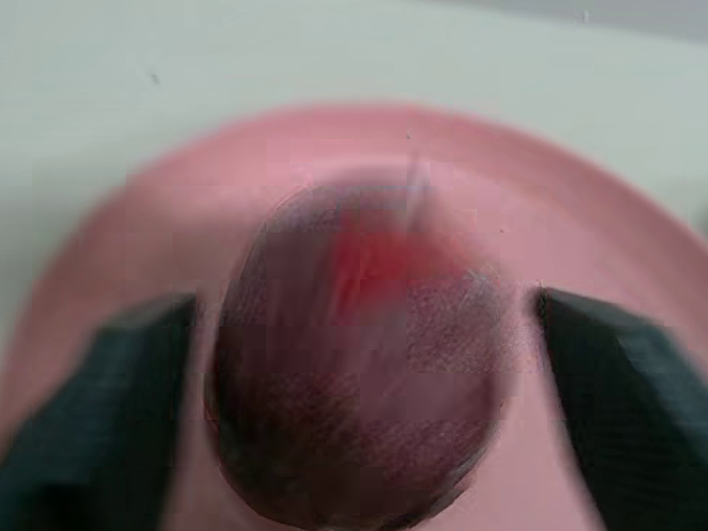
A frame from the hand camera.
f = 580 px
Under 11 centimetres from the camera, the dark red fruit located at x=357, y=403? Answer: yes
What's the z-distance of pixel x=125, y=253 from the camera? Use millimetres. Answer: 147 millimetres
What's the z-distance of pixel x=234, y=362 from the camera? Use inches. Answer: 3.5 inches
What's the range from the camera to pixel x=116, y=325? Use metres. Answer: 0.080 metres
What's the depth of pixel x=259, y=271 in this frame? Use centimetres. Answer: 9.3 centimetres
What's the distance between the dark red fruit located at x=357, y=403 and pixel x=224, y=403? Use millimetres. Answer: 23 millimetres
